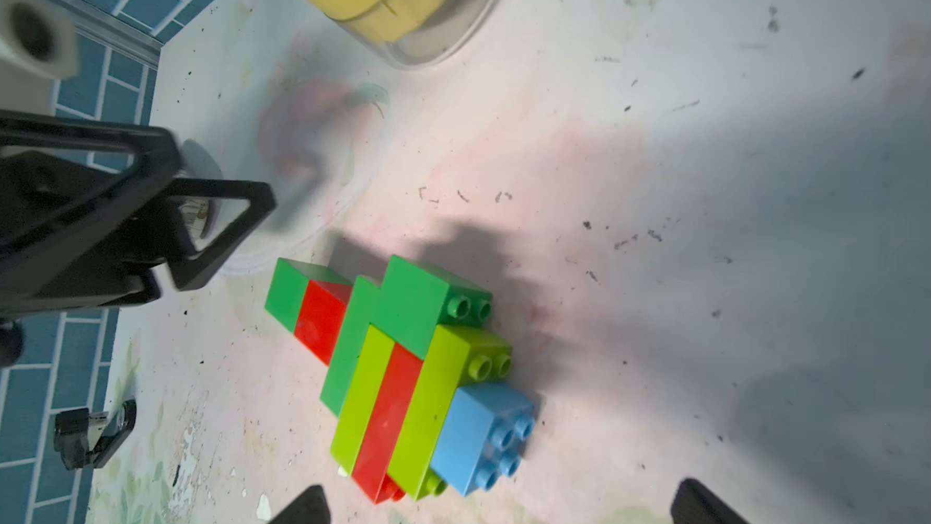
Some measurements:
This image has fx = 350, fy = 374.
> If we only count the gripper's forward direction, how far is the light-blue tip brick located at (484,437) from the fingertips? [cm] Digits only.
2.6
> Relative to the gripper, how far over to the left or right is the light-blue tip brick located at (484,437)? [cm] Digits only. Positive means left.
+0.4
